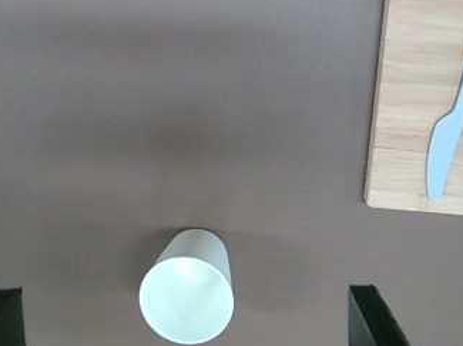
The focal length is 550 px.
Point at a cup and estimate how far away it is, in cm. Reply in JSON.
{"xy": [185, 291], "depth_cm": 48.2}
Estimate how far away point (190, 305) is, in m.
0.47
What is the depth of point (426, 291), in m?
0.51
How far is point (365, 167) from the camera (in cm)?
49.5
